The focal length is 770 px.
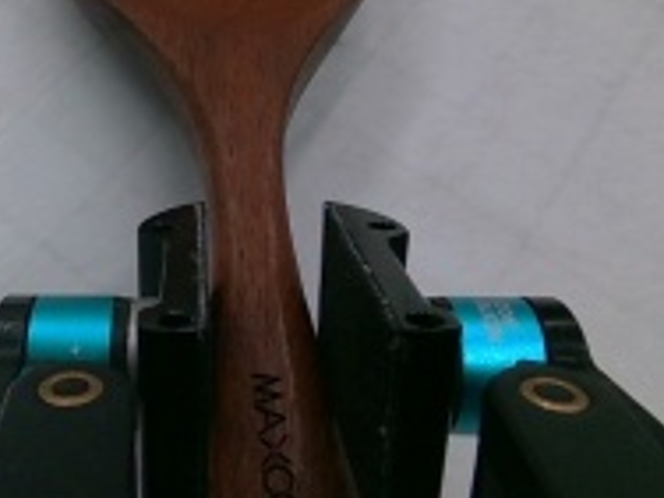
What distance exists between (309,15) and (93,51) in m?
0.050

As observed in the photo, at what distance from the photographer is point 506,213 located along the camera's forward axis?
0.161 m

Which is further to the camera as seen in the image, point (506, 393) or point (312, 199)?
point (312, 199)

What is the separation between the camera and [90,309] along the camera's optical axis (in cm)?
7.7

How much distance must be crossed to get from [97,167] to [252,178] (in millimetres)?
56

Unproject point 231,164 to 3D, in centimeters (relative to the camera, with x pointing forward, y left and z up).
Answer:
(10.4, 1.4, 1.2)

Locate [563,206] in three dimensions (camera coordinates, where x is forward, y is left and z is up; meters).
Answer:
(0.165, -0.045, 0.009)

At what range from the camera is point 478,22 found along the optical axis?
18.4 centimetres

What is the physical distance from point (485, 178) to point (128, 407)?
11.4cm

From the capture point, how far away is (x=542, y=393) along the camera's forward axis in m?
0.073

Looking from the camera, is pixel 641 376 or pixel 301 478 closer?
pixel 301 478

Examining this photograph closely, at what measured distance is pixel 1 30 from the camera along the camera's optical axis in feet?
0.507

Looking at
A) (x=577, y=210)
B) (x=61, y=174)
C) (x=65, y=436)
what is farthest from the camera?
(x=577, y=210)

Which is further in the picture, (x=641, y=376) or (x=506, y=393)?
(x=641, y=376)

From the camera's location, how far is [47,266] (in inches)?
5.24

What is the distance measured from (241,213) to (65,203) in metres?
0.057

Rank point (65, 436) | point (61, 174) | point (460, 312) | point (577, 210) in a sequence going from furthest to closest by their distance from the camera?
point (577, 210)
point (61, 174)
point (460, 312)
point (65, 436)

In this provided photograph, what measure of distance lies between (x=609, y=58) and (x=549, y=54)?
0.047 ft

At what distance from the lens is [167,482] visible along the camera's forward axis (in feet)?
0.249

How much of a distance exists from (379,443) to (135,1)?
9.5cm

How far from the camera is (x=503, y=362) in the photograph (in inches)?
3.12

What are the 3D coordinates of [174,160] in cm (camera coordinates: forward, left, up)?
(14.9, 3.1, 1.8)

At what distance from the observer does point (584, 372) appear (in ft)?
0.249
